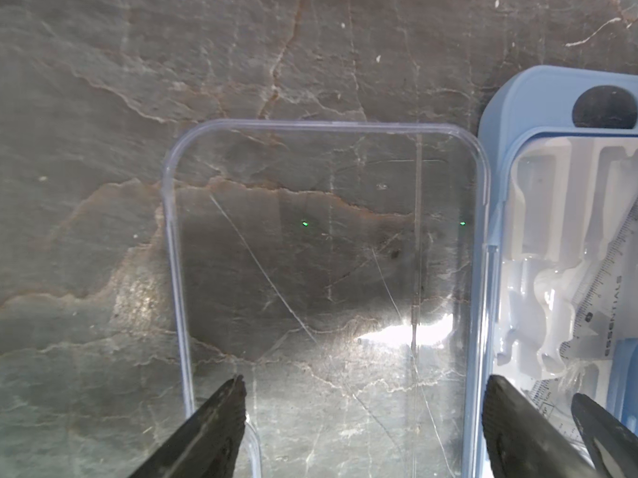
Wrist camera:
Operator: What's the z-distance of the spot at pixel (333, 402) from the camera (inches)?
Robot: 4.9
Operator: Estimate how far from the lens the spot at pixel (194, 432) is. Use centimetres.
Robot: 7.9
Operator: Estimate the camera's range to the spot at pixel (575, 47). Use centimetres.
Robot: 11.4
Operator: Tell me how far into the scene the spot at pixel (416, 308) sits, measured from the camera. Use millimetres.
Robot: 124
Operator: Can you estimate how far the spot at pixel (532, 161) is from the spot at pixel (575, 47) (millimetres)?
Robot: 61
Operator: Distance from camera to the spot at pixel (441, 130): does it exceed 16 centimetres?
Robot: no
